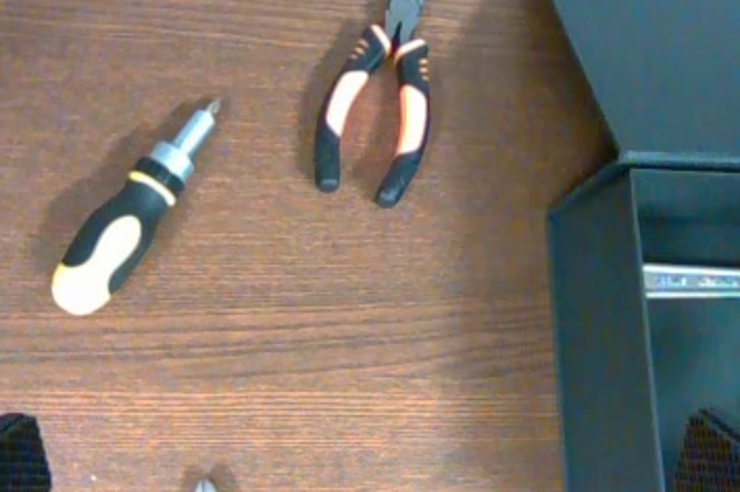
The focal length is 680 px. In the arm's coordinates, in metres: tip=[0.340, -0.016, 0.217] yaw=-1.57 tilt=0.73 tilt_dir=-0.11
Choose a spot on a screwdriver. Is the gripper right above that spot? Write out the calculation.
Screwdriver: at (111, 240)
Going straight down, the gripper lands at: (313, 414)
Gap right in the picture ≈ -0.090 m
Gap up in the picture ≈ 0.072 m
Picture right, in the arm's axes = (cos(yaw), sin(yaw)) = (cos(-1.57), sin(-1.57)) = (0.001, -1.000)
Picture up, in the arm's axes = (-sin(yaw), cos(yaw)) = (1.000, 0.001)
Move = gap right × picture right + gap up × picture up = -0.090 × (0.001, -1.000) + 0.072 × (1.000, 0.001) = (0.072, 0.090) m
Target = tip + move = (0.340, -0.016) + (0.072, 0.090) = (0.412, 0.074) m
Distance to move = √(0.072² + 0.090²) = 0.115 m
Lined up (within 0.02 m)? 0.115 ≥ 0.02, so no
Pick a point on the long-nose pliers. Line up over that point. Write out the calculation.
Long-nose pliers: at (386, 42)
Going straight down, the gripper lands at: (313, 414)
Gap right in the picture ≈ 0.032 m
Gap up in the picture ≈ 0.183 m
Picture right, in the arm's axes = (cos(yaw), sin(yaw)) = (cos(-1.57), sin(-1.57)) = (0.001, -1.000)
Picture up, in the arm's axes = (-sin(yaw), cos(yaw)) = (1.000, 0.001)
Move = gap right × picture right + gap up × picture up = 0.032 × (0.001, -1.000) + 0.183 × (1.000, 0.001) = (0.183, -0.032) m
Target = tip + move = (0.340, -0.016) + (0.183, -0.032) = (0.523, -0.048) m
Distance to move = √(0.183² + (-0.032)²) = 0.186 m
Lined up before the move (within 0.02 m)? 0.186 ≥ 0.02, so no
